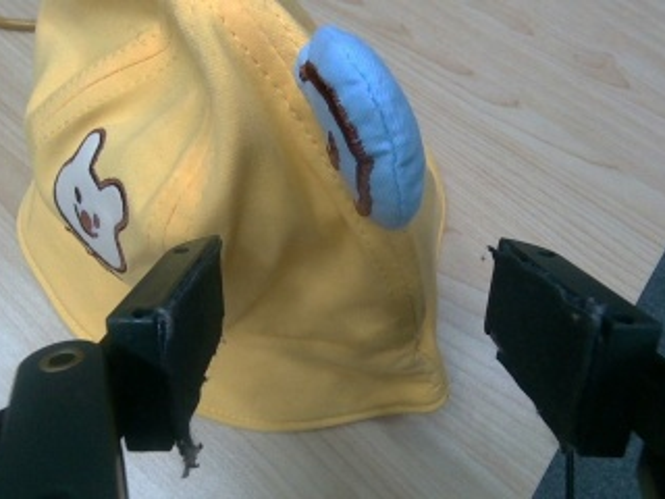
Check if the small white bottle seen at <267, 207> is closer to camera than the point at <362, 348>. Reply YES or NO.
Not in frame.
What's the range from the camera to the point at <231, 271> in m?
0.124m.
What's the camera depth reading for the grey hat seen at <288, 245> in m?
Grey hat not visible.
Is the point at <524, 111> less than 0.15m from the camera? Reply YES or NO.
NO.
